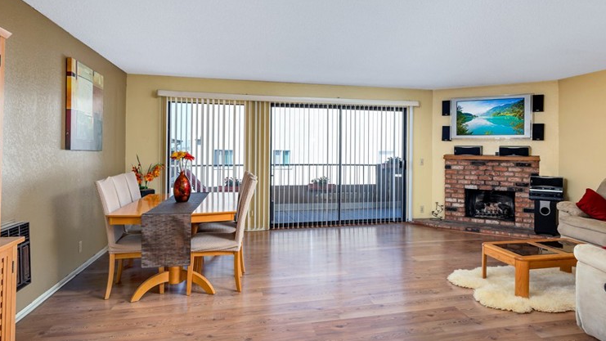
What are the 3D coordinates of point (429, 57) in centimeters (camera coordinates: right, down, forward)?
(153, -136, 416)

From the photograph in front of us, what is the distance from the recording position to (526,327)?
2633mm

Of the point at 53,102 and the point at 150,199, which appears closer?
the point at 53,102

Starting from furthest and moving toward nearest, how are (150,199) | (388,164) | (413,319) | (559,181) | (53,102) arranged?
(388,164) → (559,181) → (150,199) → (53,102) → (413,319)

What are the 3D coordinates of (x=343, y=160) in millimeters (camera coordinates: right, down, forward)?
(731, -180, 6247)

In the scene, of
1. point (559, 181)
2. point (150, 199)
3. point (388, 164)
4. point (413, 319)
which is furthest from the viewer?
point (388, 164)

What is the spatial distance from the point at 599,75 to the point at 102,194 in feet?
20.6

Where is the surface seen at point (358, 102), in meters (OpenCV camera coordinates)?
(0.98, -1.19, 6.17)

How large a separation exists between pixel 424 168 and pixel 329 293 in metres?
3.91

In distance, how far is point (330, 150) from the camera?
6.21m

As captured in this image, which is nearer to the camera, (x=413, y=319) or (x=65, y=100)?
(x=413, y=319)

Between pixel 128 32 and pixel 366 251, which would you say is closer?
pixel 128 32

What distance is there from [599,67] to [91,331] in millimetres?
6267

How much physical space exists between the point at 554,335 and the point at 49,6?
4571 millimetres

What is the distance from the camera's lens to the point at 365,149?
633 cm

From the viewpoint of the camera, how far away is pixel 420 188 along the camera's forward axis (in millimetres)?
6516

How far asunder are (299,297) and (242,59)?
286 cm

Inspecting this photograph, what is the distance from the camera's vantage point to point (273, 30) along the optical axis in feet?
11.0

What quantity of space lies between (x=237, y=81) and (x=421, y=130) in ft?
11.0

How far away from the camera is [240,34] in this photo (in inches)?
138

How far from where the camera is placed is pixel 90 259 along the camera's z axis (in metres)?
4.37

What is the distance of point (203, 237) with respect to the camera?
348cm

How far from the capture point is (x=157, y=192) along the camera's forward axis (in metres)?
5.79
